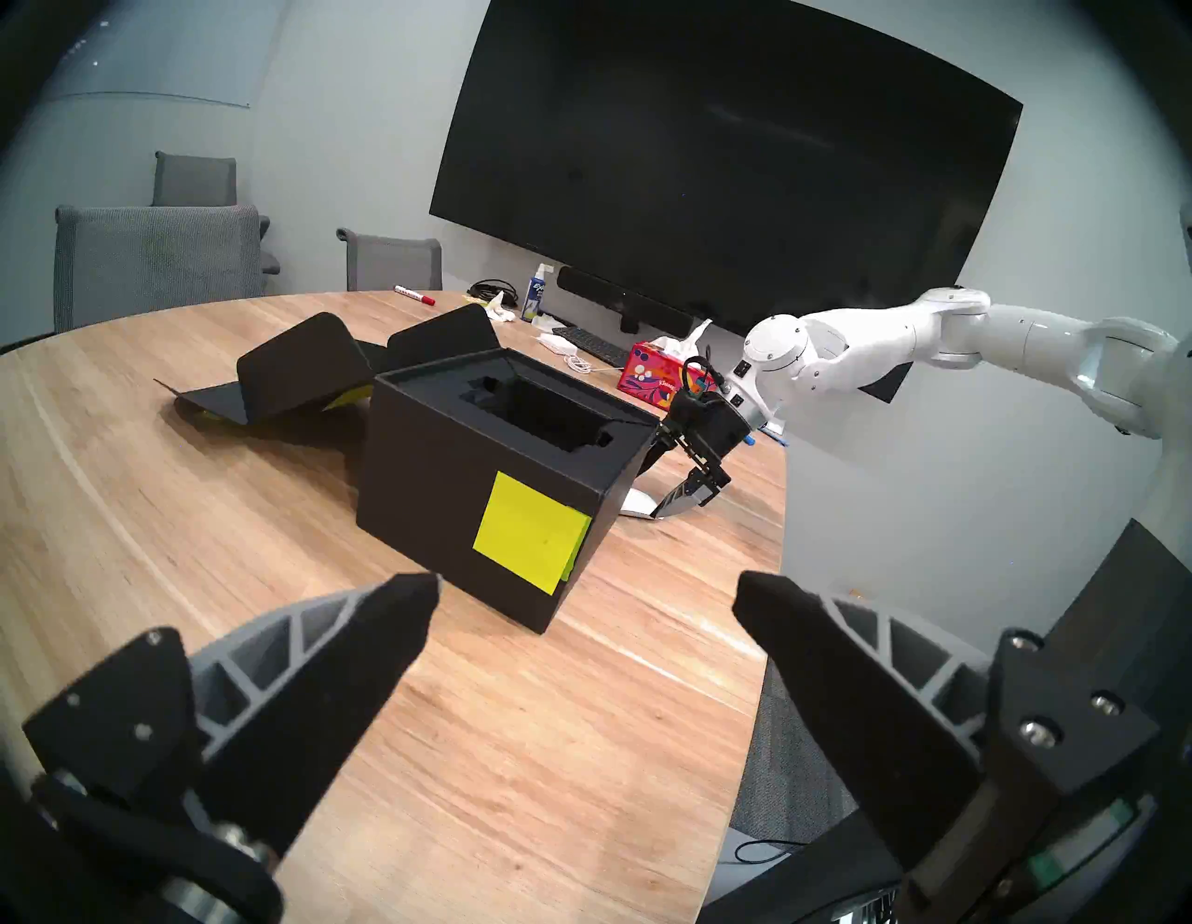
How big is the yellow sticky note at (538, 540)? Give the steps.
Actual size ≈ 8.0 cm
Edge pixels: (484, 512), (574, 558)
Size in pixels = √((574 - 484)² + (558 - 512)²) = 101 px
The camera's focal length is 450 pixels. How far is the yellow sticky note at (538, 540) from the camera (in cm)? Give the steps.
Distance = focal length · actual size / size in pixels = 450 · 8.0 / 101 = 35.6 cm
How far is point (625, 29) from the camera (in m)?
1.16
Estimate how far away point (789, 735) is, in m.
1.34
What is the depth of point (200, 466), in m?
0.40
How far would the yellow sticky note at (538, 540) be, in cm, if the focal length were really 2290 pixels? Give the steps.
Distance = focal length · actual size / size in pixels = 2290 · 8.0 / 101 = 181.4 cm
